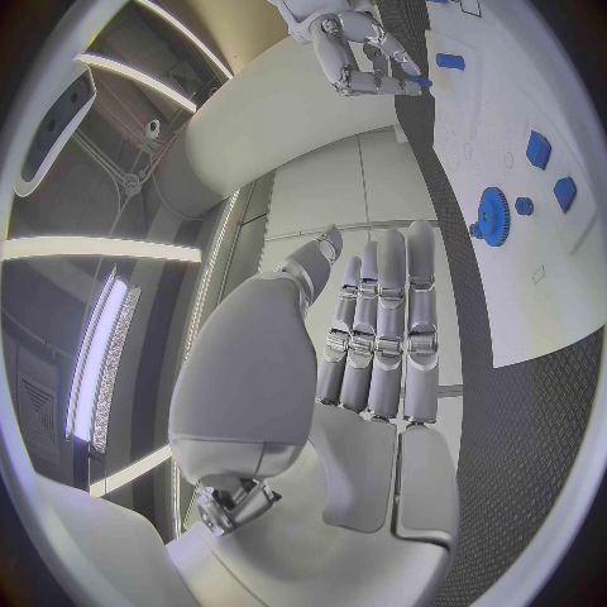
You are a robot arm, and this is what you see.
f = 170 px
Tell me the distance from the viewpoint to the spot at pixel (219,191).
Roughly 141.6 cm
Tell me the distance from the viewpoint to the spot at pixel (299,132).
Roughly 105.9 cm
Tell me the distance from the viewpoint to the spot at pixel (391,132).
Roughly 108.8 cm
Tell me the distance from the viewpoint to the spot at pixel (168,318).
Roughly 124.4 cm
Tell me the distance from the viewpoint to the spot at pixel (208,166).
Roughly 118.3 cm
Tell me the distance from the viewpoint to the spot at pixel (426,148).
Roughly 30.3 cm
